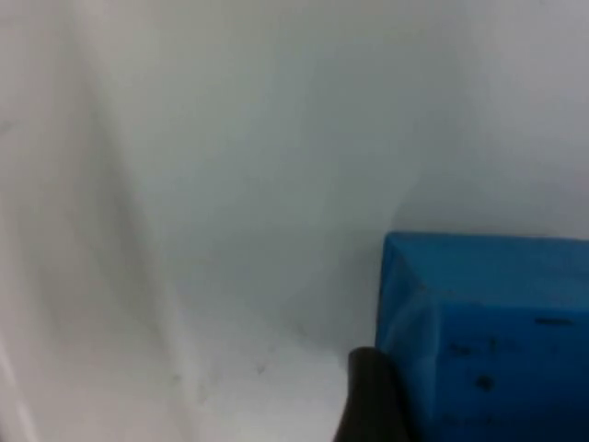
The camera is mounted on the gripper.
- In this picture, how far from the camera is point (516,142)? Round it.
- approx. 0.13 meters
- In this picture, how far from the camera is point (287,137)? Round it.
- approx. 0.13 meters
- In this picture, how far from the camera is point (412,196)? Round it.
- approx. 0.14 meters
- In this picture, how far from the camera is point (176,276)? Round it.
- approx. 0.14 meters
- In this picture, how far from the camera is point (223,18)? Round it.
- approx. 0.13 meters
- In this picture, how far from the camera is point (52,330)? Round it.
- approx. 0.14 meters
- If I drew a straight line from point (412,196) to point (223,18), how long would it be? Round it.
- approx. 0.06 meters
